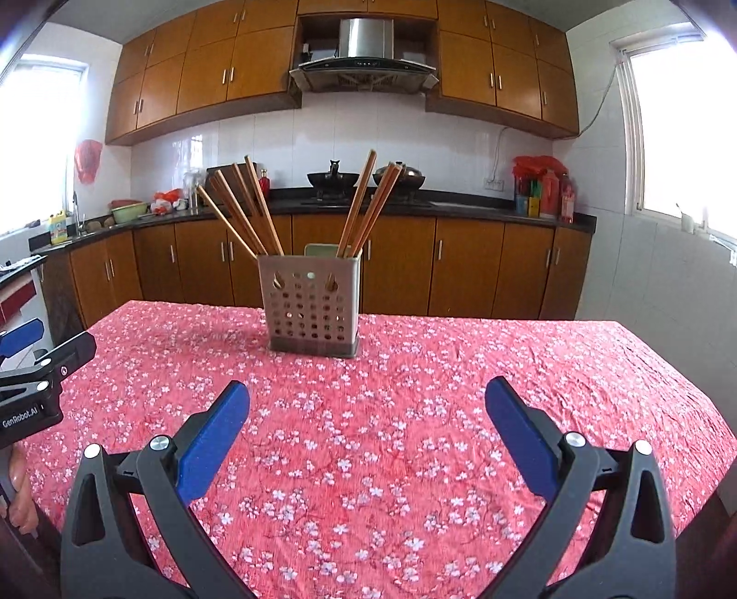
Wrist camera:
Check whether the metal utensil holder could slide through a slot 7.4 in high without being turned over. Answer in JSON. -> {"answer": true}
